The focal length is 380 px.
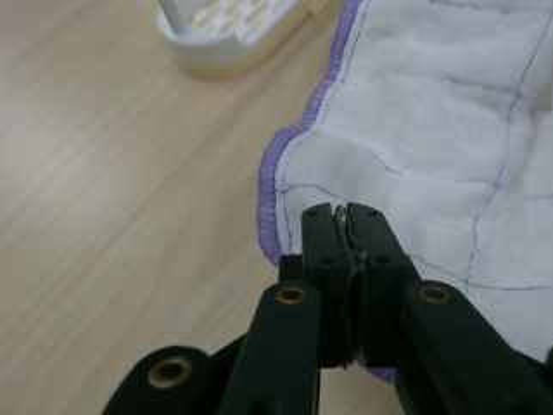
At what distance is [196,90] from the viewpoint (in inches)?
8.76

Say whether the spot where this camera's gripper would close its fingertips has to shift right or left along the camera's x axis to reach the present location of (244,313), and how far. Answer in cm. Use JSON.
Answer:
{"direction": "left", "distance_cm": 3.2}

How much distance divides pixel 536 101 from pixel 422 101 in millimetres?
50

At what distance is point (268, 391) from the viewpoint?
4.9cm

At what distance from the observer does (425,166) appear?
0.156m

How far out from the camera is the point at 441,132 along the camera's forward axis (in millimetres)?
160

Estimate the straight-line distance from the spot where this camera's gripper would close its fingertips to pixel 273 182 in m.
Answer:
0.049

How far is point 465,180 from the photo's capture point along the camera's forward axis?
146 mm

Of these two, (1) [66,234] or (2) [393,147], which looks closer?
(2) [393,147]

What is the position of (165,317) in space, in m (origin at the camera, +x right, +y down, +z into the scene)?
(-0.045, 0.045, 0.158)

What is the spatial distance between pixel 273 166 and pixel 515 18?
134 millimetres

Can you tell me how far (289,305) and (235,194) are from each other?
117 millimetres

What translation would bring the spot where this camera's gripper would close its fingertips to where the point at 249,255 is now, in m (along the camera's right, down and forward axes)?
(-0.031, 0.013, 0.051)

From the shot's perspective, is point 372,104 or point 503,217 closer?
point 503,217

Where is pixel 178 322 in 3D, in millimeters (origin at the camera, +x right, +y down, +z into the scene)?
(-39, 46, 155)

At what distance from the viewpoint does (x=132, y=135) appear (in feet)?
0.707

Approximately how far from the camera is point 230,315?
0.151 metres

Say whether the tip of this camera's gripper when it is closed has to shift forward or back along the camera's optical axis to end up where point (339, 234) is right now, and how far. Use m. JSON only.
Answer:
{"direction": "back", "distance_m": 0.018}

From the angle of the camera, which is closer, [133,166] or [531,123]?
[531,123]

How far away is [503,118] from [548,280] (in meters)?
0.080

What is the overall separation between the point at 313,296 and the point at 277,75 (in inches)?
6.75

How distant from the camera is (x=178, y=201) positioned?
0.608 feet

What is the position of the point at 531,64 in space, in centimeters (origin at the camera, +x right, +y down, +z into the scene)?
(11.4, -6.4, 15.8)

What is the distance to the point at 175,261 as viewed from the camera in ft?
0.555

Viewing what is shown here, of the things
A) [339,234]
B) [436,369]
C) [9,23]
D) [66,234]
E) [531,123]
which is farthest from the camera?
[9,23]

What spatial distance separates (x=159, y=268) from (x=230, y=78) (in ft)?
0.382

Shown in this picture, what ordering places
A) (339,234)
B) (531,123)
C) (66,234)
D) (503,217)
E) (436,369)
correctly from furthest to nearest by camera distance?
(66,234)
(531,123)
(503,217)
(339,234)
(436,369)
